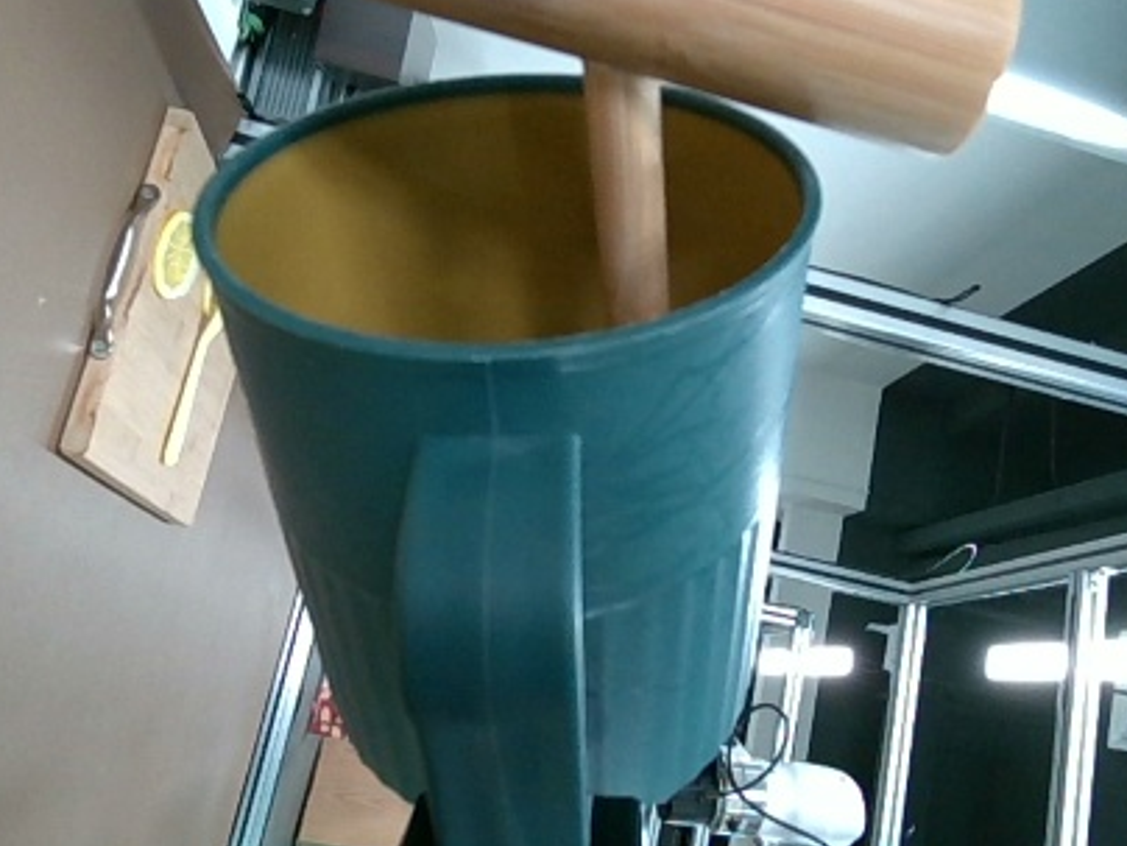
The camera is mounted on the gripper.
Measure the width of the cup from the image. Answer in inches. 2.5 inches
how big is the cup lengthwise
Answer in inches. 4.2 inches
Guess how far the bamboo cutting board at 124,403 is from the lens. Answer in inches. 27.6 inches
